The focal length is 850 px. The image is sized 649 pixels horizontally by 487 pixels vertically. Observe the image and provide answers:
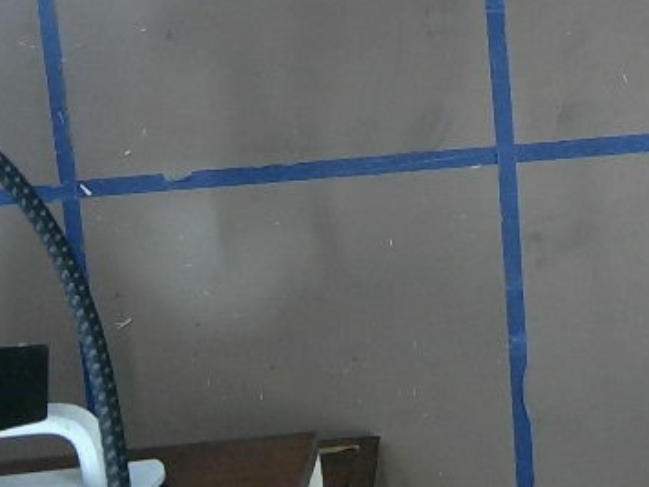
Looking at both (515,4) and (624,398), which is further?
(624,398)

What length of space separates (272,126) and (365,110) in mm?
52

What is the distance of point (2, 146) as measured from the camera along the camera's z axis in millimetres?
485

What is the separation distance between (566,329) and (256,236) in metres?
0.180

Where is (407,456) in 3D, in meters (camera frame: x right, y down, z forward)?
(0.048, 0.122, 0.490)

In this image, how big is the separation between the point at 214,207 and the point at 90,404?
0.139m

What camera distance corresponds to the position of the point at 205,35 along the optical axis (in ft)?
1.509

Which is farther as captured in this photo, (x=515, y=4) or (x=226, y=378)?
(x=226, y=378)

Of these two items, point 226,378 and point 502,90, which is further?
point 226,378

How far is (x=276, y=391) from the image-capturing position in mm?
492

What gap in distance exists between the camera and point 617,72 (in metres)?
0.438

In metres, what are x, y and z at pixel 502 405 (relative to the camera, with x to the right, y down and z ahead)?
(0.101, 0.092, 0.478)

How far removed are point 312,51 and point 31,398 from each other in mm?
234

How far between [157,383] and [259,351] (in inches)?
2.48

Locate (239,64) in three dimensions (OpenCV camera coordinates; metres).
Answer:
(-0.046, -0.097, 0.461)

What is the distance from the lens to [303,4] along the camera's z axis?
1.479 feet

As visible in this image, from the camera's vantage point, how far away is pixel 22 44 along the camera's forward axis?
473mm

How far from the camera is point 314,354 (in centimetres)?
48.6

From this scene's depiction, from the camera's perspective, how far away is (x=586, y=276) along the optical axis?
45.9cm

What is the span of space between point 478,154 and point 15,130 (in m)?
0.257

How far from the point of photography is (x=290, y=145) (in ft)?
1.527
